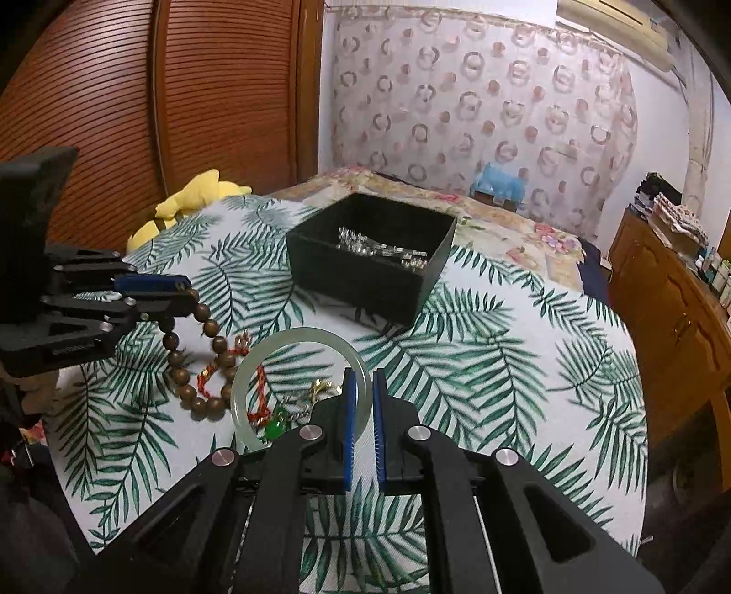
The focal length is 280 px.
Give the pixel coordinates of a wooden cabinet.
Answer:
(676, 320)

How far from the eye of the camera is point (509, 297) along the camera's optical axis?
27.2 centimetres

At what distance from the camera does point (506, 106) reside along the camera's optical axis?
52.88 inches

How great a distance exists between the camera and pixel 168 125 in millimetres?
622

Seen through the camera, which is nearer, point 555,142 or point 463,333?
point 463,333

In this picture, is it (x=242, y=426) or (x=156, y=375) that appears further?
(x=156, y=375)

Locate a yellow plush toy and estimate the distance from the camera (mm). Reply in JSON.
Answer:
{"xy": [192, 201], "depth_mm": 608}

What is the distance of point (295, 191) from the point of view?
1133 millimetres

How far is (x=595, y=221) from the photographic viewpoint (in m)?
1.412

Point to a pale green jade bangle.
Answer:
[297, 338]

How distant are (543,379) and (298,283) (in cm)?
24.2

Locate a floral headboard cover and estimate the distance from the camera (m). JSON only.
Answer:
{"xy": [480, 114], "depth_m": 1.471}

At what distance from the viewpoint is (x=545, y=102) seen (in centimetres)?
117.7

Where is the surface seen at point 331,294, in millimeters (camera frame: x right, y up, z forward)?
(-30, 13, 257)

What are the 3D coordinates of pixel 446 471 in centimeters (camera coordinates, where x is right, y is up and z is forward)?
(2.1, -4.2, 6.2)

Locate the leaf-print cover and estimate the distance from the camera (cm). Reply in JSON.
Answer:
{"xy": [480, 366], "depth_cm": 20.7}

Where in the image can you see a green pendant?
[275,429]

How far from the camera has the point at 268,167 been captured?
1151 millimetres

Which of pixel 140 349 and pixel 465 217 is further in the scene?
pixel 465 217

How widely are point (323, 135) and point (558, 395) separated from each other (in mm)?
2509

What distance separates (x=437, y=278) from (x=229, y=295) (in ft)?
0.694

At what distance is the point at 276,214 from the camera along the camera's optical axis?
0.400 meters

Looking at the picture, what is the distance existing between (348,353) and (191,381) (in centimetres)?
14.2
